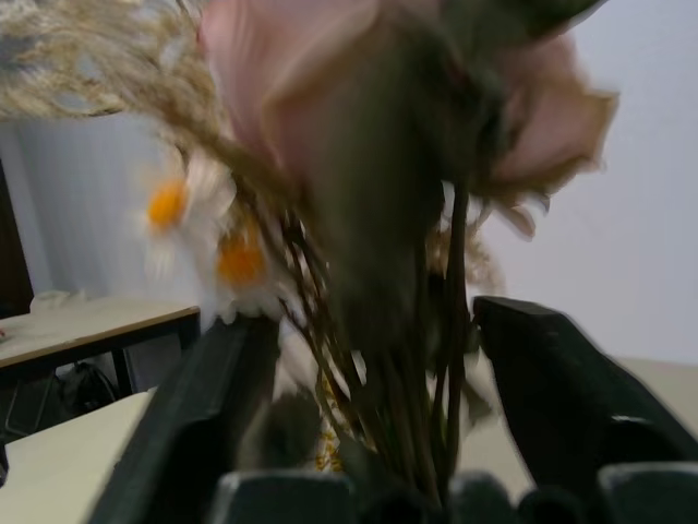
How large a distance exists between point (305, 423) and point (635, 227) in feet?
1.72

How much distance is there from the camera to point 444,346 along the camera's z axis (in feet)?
0.32

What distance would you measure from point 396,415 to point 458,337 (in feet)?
0.08

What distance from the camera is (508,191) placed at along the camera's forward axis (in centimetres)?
9.5

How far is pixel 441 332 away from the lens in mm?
97

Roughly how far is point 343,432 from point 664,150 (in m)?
0.52

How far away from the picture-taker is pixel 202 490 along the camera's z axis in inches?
2.68

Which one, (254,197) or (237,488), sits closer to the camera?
(237,488)

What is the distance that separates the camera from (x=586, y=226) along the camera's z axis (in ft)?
1.70

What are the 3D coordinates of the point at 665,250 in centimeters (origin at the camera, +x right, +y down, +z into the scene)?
(35.9, -1.4, 47.2)

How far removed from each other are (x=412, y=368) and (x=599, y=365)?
0.125ft

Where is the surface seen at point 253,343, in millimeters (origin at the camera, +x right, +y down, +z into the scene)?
(-18, 16, 84)

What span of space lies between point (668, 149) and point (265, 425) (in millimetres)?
536

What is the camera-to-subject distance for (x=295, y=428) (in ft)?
0.32

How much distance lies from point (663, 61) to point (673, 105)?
46 millimetres

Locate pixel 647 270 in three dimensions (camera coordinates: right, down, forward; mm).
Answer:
(348, 8, 487)

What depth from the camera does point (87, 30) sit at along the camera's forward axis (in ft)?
0.26

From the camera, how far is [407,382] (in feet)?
0.32

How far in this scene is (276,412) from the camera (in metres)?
0.10
